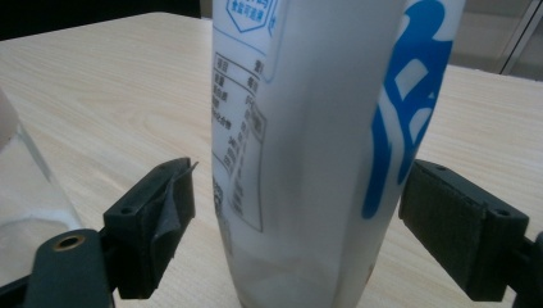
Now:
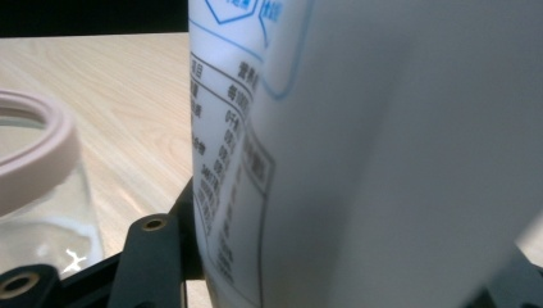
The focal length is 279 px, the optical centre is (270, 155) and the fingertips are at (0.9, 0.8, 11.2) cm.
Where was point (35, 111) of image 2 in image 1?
out of view
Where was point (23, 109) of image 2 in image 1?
out of view
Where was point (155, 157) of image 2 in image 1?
[130, 135]
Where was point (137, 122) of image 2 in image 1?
[107, 106]
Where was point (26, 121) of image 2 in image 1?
out of view
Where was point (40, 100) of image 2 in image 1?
out of view
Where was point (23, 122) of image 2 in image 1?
out of view
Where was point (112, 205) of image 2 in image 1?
[90, 189]
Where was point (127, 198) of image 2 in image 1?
[106, 179]
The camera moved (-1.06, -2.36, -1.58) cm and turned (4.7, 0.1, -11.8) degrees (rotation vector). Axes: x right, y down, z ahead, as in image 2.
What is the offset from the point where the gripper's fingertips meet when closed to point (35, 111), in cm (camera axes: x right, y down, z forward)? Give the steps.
Match in image 1: out of view, so can't triangulate
Depth ≈ 12.1 cm
Right of the camera = (x - centre x) · depth / focal length = (35 - 270) · 12.1 / 279 = -10.2 cm
Down from the camera = (y - centre y) · depth / focal length = (111 - 155) · 12.1 / 279 = -1.9 cm
Offset = (right, down, depth) - fingertips = (-10.2, -1.9, 12.1) - (0.9, 0.8, 11.2) = (-11.1, -2.7, 0.9) cm
Between the fingers? no
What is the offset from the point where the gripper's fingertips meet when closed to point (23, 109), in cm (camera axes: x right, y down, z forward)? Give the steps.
Match in image 1: out of view, so can't triangulate
Depth ≈ 12.2 cm
Right of the camera = (x - centre x) · depth / focal length = (23 - 270) · 12.2 / 279 = -10.8 cm
Down from the camera = (y - centre y) · depth / focal length = (109 - 155) · 12.2 / 279 = -2.0 cm
Offset = (right, down, depth) - fingertips = (-10.8, -2.0, 12.2) - (0.9, 0.8, 11.2) = (-11.7, -2.8, 1.0) cm
Between the fingers? no
